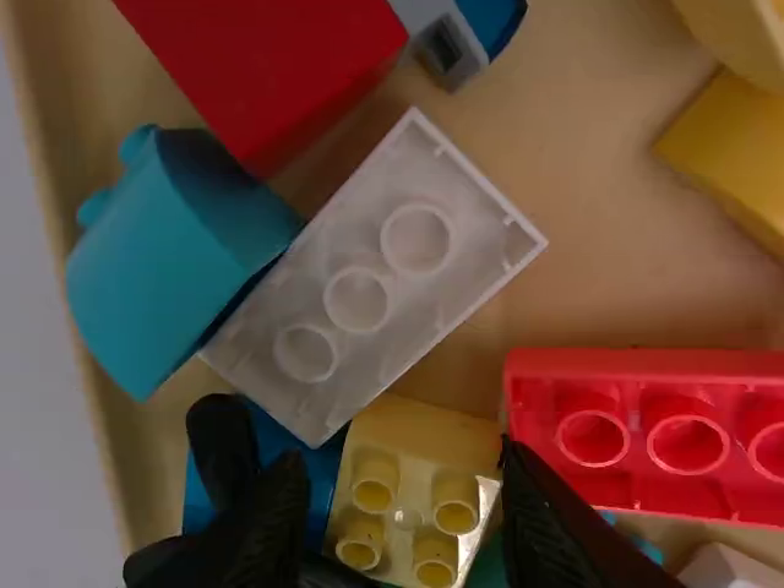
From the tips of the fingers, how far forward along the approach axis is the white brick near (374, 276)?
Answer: 0.8 centimeters.
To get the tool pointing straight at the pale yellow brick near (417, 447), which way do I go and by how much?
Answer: 0.2 centimeters right, then 0.4 centimeters up.
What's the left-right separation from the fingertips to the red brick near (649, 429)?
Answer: 4.6 centimeters right.
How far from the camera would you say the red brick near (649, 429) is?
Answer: 8.8 centimeters.
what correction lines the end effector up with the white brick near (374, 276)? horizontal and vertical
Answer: 0.6 centimeters left, then 3.9 centimeters up.
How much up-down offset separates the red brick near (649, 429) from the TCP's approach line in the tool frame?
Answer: 1.2 centimeters up.
